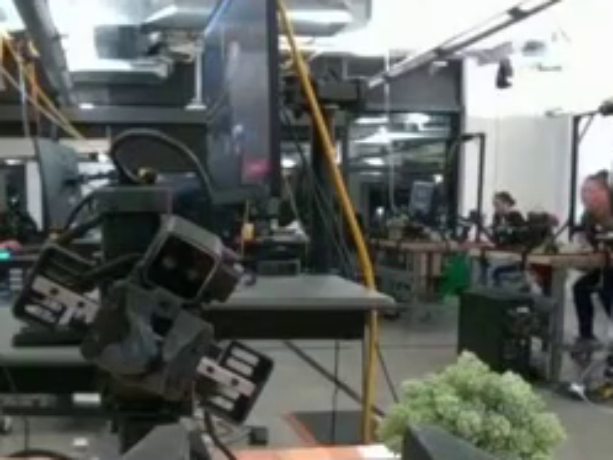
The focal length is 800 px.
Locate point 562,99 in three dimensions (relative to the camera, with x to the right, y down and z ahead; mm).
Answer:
(1757, -883, 5874)

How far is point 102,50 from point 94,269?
4851 mm

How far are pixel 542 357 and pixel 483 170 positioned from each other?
56.53 inches

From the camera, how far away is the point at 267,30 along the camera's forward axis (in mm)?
1227

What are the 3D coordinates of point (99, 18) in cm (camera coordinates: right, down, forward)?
(-131.1, -131.9, 508.4)

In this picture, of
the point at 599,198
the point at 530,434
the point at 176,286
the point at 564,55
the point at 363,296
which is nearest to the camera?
the point at 176,286

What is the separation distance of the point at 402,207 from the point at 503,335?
124.9 cm

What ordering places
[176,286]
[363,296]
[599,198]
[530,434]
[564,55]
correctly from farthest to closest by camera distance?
[564,55], [599,198], [363,296], [530,434], [176,286]

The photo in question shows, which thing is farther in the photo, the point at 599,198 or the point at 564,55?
the point at 564,55

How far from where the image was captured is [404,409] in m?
0.69

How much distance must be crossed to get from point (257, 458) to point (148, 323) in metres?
0.34

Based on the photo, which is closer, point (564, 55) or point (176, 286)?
point (176, 286)

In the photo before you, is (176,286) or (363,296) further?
(363,296)

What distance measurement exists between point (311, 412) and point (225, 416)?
3.35 meters

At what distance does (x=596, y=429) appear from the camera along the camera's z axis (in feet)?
13.91

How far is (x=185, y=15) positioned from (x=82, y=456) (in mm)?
4648

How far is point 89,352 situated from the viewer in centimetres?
52.1

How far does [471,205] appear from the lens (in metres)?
5.88

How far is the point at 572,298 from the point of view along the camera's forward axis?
522.9 centimetres

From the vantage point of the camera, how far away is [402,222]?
19.305 ft

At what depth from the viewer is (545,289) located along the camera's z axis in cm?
540.8

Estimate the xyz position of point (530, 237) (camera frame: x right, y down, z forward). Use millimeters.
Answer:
(1468, 68, 5492)

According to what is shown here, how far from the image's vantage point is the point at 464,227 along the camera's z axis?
5.79 m
